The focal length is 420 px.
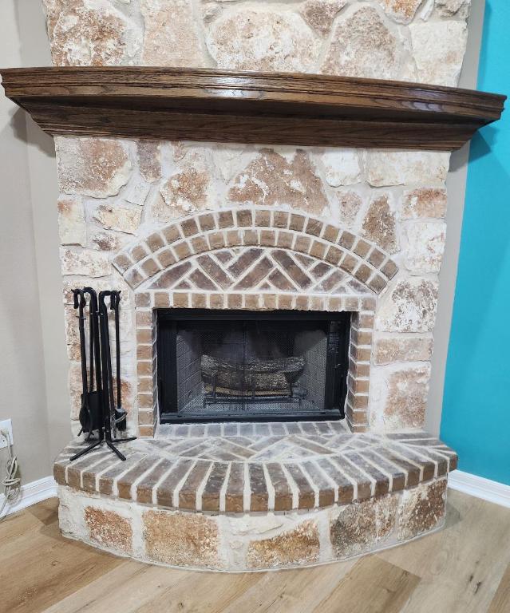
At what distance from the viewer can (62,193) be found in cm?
157

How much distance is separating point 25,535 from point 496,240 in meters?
2.25

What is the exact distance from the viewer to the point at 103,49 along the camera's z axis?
145 cm

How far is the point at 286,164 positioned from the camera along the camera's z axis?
5.26 feet

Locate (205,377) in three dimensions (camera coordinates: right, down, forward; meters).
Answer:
(-0.24, 0.34, 2.00)

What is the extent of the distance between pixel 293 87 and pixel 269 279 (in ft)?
2.26

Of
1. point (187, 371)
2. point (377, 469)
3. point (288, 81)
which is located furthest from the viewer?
point (187, 371)

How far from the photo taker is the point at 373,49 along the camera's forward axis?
1.53m

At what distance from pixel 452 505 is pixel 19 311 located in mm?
2030

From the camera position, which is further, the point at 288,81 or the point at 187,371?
the point at 187,371

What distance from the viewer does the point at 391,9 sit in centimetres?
150

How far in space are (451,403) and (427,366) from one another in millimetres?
295

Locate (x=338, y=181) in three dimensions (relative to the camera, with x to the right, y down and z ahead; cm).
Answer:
(33, -49, 163)

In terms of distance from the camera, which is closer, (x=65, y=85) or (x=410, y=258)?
(x=65, y=85)

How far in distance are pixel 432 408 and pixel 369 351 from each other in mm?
506

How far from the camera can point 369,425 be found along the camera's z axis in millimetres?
1814

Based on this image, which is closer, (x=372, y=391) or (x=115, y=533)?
(x=115, y=533)

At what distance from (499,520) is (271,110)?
1.88 metres

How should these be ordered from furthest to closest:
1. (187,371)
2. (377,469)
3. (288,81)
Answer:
(187,371)
(377,469)
(288,81)

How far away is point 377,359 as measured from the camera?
1.77 meters

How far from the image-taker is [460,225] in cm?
184

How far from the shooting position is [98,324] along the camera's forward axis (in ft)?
5.29

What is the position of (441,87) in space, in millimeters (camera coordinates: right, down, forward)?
(640, -751, 1425)
